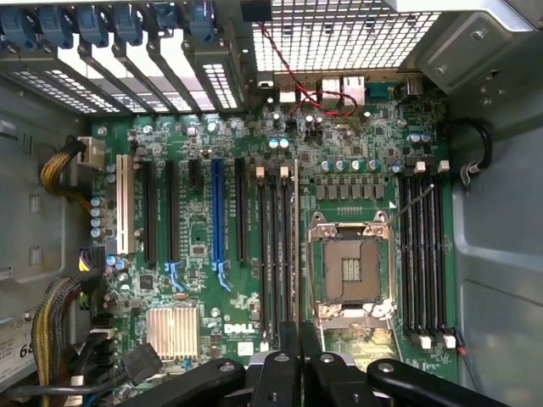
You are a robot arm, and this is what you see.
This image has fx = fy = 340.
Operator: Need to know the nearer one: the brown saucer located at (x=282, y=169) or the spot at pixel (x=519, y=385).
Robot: I don't see any brown saucer in this image.
